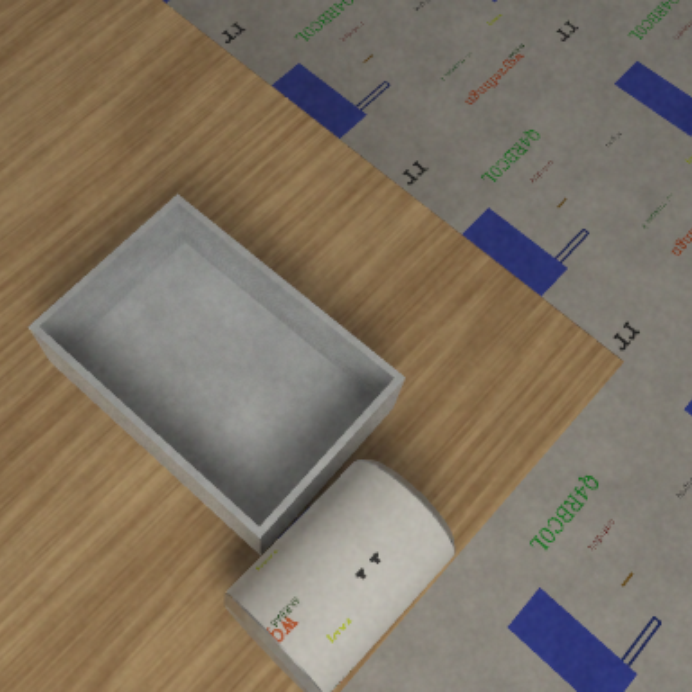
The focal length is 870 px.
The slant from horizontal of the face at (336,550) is 13°.
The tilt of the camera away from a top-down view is 24°.
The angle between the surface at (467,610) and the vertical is 90°.
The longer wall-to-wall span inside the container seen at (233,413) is 17 centimetres.
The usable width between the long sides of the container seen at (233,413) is 11 centimetres.
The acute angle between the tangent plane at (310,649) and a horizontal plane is 26°.
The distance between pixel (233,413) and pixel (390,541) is 14 centimetres.
